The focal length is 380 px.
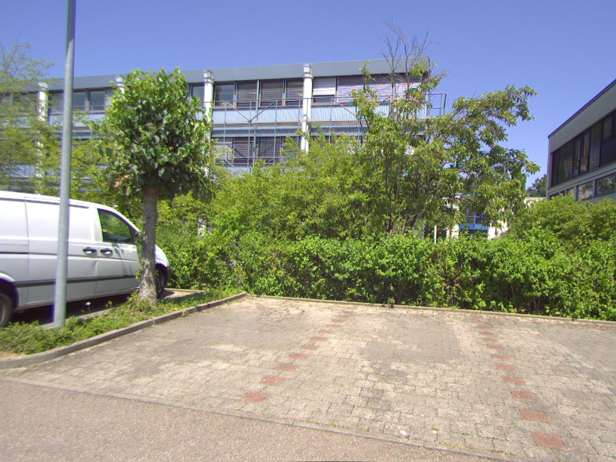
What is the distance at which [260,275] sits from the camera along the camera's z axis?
9218 mm

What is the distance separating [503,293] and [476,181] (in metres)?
3.06

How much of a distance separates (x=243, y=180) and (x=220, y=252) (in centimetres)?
309

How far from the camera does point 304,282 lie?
354 inches

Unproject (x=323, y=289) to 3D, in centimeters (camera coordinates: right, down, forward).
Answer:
(35, 129, 865)

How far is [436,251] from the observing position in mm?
7884

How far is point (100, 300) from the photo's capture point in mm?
7635

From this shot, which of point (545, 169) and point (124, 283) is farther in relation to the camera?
point (545, 169)

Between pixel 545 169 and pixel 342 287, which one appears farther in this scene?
pixel 545 169

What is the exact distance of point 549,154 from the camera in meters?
28.3

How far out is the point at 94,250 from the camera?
22.1ft

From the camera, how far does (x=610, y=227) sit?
12.2 meters

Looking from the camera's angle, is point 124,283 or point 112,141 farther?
point 124,283

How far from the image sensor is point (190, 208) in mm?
15085

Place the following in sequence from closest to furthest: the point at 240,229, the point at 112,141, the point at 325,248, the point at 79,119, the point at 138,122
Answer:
the point at 112,141, the point at 79,119, the point at 138,122, the point at 325,248, the point at 240,229

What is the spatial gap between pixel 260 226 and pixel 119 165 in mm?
5441

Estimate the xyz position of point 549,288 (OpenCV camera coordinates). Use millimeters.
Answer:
(4633, 1070, 6953)

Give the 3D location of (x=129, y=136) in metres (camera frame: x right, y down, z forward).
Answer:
(-2.79, -1.42, 6.19)

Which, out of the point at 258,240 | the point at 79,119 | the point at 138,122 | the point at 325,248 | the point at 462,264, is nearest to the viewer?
the point at 79,119

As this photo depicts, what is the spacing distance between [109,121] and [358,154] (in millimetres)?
5539

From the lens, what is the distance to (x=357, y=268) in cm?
810

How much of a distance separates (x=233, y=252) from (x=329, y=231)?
2385mm

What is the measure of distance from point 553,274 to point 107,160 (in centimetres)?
813
